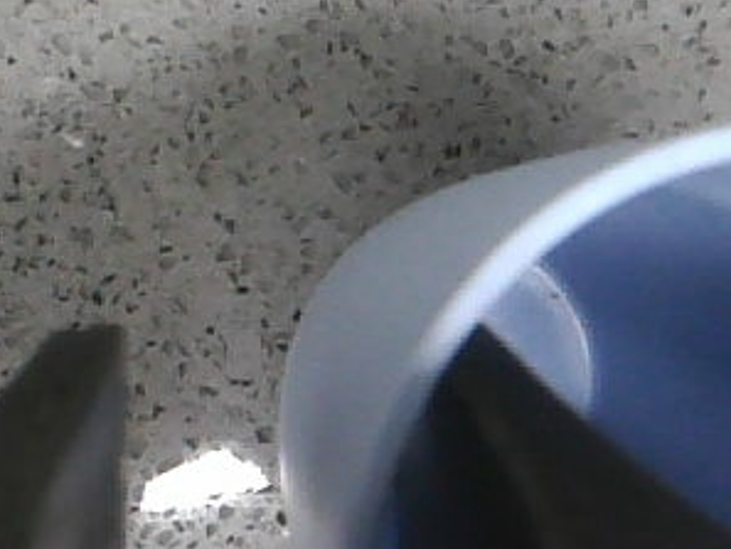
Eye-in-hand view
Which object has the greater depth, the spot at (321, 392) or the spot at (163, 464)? The spot at (163, 464).
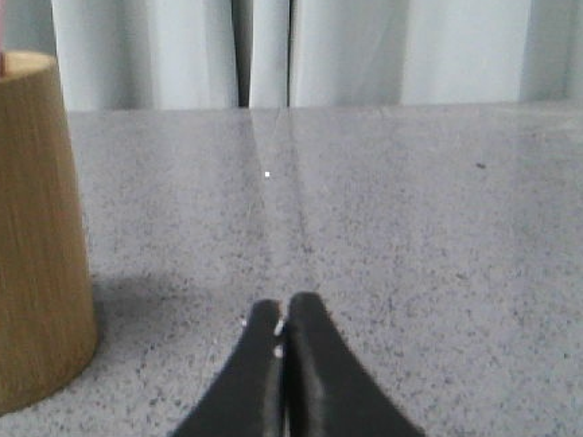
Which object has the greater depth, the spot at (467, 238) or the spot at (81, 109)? The spot at (81, 109).
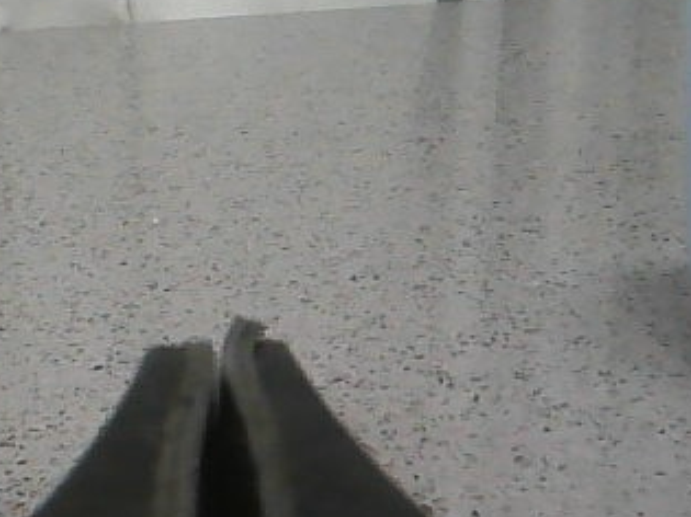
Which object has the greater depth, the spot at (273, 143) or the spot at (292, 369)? The spot at (273, 143).
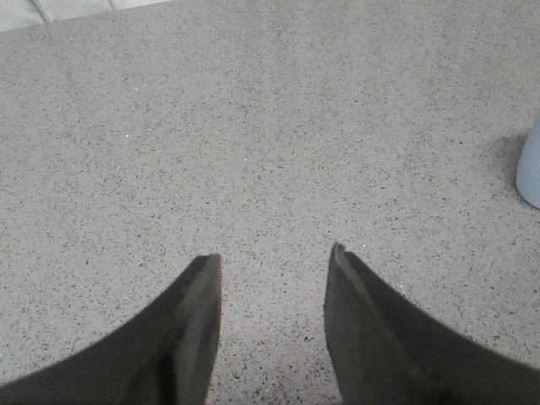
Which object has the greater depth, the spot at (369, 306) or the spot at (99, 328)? The spot at (99, 328).
